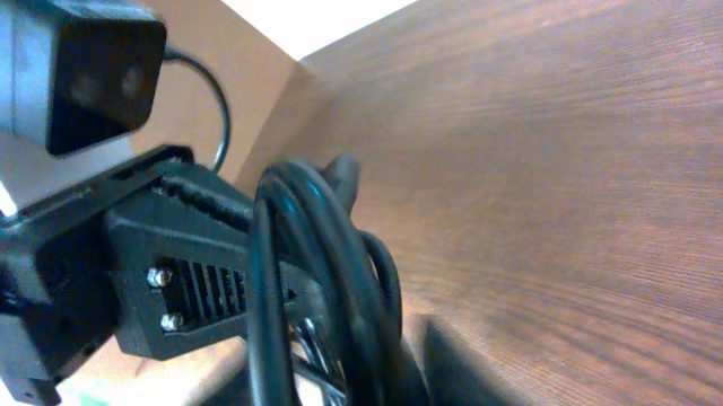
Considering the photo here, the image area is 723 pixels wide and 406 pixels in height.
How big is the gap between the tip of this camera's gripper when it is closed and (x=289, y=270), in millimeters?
41

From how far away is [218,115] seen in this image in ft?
2.688

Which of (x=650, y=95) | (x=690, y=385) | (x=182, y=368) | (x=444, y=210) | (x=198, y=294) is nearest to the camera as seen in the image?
(x=198, y=294)

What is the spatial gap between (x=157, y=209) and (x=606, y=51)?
33.1cm

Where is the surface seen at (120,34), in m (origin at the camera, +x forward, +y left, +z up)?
(0.109, 0.072, 0.050)

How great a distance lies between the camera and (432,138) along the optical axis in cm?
39.5

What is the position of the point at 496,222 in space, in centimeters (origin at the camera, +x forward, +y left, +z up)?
(28.8, -10.9, -1.7)

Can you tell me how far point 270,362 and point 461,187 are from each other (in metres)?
0.291

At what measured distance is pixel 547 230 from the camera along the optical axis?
0.255 meters

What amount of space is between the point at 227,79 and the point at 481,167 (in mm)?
688

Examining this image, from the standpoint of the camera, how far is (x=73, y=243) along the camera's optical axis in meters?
0.110

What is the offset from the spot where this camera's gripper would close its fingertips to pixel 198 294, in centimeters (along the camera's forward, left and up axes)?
(4.0, 5.9, 0.0)

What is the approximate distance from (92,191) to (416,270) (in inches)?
10.02

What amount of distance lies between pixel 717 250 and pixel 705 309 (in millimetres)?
31

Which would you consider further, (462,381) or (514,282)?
(514,282)

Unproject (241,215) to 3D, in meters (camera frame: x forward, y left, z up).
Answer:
(0.138, 0.044, -0.005)

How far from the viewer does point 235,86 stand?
0.837 meters

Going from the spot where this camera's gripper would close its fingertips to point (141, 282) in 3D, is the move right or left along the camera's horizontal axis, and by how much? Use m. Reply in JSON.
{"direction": "left", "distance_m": 0.074}

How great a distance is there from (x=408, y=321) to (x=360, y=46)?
0.521 m

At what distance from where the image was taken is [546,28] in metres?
0.344

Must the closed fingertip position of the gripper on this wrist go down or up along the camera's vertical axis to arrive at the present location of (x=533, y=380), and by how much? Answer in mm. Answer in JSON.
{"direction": "down", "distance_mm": 74}

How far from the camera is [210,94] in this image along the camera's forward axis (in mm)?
804

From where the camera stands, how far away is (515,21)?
0.381 metres

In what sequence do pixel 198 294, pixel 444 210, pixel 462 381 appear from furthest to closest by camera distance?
1. pixel 444 210
2. pixel 198 294
3. pixel 462 381

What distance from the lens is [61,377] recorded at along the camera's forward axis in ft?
0.398

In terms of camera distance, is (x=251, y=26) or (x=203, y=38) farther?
(x=251, y=26)

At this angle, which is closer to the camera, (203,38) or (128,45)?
(128,45)
